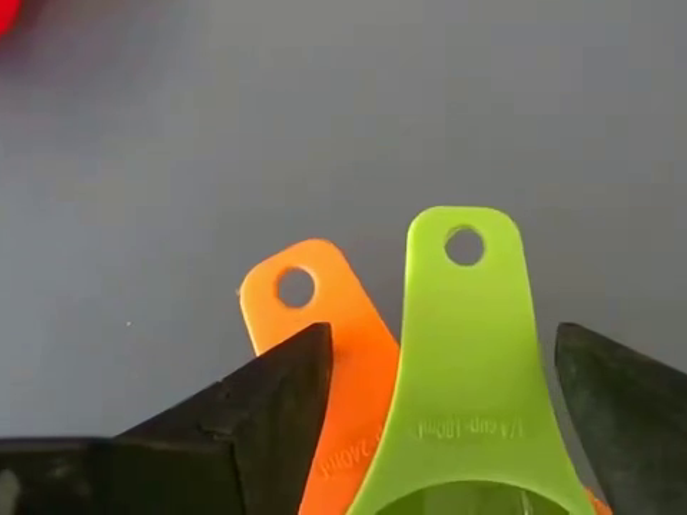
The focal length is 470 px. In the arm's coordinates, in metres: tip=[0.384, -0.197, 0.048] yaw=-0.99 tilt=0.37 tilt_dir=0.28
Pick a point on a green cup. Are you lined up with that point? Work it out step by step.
Green cup: pixel (460, 344)
Where the gripper would land: (446, 342)
Error right in the picture ≈ 0.002 m
Error up in the picture ≈ 0.000 m
Picture right, in the arm's axes = (cos(yaw), sin(yaw)) = (cos(-0.99), sin(-0.99)) = (0.549, -0.836)
Picture up, in the arm's axes = (-sin(yaw), cos(yaw)) = (0.836, 0.549)
Move = error right × picture right + error up × picture up = 0.002 × (0.549, -0.836) + 0.000 × (0.836, 0.549) = (0.001, -0.002) m
Target = tip + move = (0.384, -0.197) + (0.001, -0.002) = (0.385, -0.199) m
Distance to move = √(0.001² + (-0.002)²) = 0.002 m
Lined up (within 0.02 m)? 0.002 < 0.02, so yes
